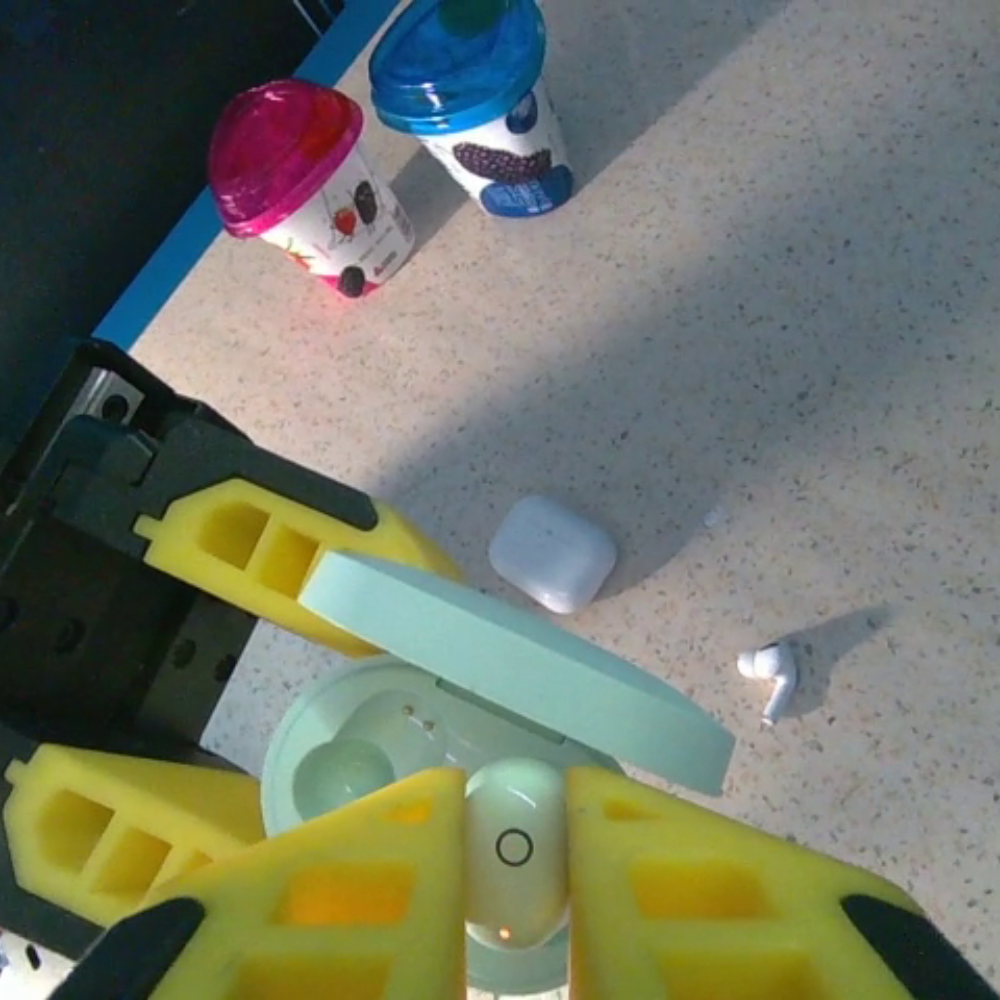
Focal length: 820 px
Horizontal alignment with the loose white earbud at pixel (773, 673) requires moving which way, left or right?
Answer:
Right, no doubt.
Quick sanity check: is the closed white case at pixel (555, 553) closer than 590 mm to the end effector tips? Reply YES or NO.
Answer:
YES.
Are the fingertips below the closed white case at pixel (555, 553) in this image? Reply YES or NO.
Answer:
YES.
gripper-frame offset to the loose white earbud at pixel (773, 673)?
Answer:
Move the gripper 10.6 cm to the right, 13.2 cm down and 19.6 cm forward.
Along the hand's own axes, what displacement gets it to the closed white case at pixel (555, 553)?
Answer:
Measured from the fingertips in the gripper's own frame, the closed white case at pixel (555, 553) lies 2.0 cm to the right, 11.3 cm down and 26.0 cm forward.
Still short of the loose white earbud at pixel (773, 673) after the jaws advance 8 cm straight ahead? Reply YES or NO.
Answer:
YES.
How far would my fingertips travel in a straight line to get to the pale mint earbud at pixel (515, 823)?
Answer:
About 0.2 cm.
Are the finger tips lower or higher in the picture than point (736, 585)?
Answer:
The finger tips are lower in the picture.
